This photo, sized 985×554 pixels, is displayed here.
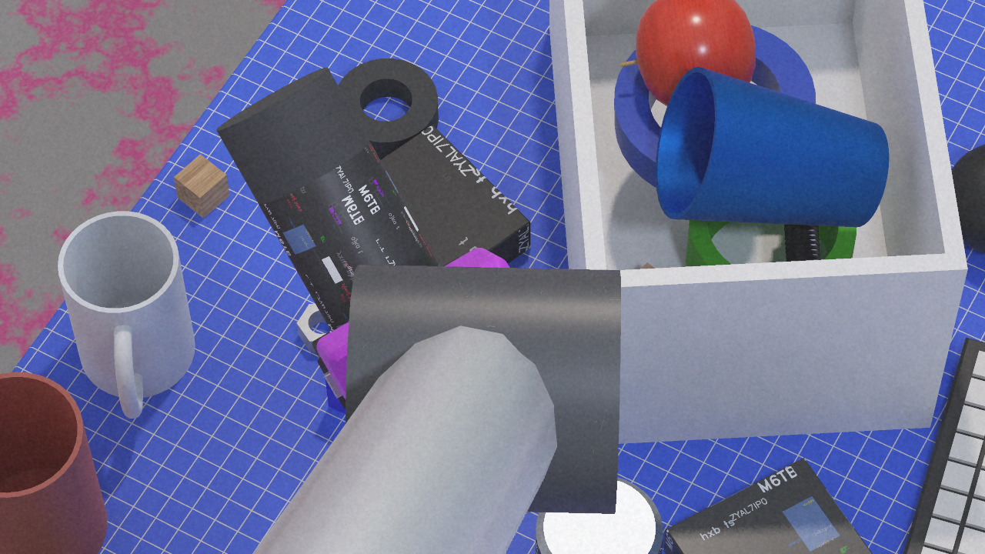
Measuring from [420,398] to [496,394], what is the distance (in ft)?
0.115

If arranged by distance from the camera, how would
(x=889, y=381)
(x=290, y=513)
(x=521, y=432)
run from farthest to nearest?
(x=889, y=381), (x=521, y=432), (x=290, y=513)

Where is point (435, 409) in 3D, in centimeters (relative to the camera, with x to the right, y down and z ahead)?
(-2.0, 4.6, 101.2)

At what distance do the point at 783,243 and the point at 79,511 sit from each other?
45.2cm

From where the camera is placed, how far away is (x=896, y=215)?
5.591 feet

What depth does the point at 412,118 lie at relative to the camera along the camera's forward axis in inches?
70.15

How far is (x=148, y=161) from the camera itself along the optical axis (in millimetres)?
2572

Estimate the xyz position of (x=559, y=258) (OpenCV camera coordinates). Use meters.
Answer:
(0.040, -0.011, 1.750)

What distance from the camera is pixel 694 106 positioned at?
1637 mm

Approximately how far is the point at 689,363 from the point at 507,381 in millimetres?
562

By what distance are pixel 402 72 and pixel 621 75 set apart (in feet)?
0.540

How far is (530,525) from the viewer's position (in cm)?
165.5

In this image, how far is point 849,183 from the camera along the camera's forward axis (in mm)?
1601

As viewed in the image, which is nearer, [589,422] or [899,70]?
[589,422]

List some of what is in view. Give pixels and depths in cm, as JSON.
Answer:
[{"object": "mug", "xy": [122, 278], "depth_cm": 171.0}, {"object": "block", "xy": [202, 186], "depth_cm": 175.3}]

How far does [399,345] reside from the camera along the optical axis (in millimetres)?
1085

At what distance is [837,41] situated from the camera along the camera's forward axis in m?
1.830

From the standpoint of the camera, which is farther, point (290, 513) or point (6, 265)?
point (6, 265)
